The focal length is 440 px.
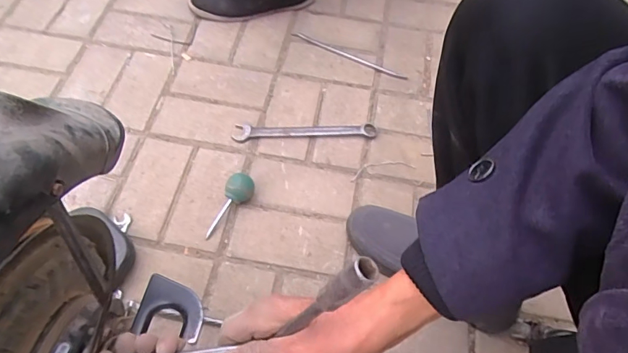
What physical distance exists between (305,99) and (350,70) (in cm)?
12.7

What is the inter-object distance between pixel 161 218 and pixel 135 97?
0.271 meters

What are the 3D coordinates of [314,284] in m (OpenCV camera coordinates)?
(0.000, 0.168, 0.677)

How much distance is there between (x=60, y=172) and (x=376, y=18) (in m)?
0.840

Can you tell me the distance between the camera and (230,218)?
2.389ft

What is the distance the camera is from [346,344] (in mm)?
308

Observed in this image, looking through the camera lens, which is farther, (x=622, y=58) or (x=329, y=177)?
(x=329, y=177)

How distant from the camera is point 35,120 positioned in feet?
1.025

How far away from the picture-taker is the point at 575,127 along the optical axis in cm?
27.1

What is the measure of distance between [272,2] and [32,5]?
0.530m

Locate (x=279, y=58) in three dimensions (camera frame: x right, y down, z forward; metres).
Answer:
(-0.072, -0.246, 0.910)

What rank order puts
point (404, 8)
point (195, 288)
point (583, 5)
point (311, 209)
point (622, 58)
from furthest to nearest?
point (404, 8) > point (311, 209) > point (195, 288) > point (583, 5) > point (622, 58)

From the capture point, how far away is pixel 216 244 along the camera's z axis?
70.4 centimetres

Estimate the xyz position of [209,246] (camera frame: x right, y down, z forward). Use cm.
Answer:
(-16.8, 11.3, 70.2)

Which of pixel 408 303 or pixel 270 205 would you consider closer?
pixel 408 303

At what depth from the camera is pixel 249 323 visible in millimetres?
336

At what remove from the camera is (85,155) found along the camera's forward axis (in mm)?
342

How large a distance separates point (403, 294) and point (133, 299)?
0.489m

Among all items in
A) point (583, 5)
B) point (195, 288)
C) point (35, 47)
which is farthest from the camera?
point (35, 47)

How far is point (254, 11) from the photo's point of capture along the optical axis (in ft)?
3.136

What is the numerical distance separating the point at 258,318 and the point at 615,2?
0.359 meters

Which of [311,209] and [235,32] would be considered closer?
[311,209]

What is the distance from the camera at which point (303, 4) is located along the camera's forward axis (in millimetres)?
976
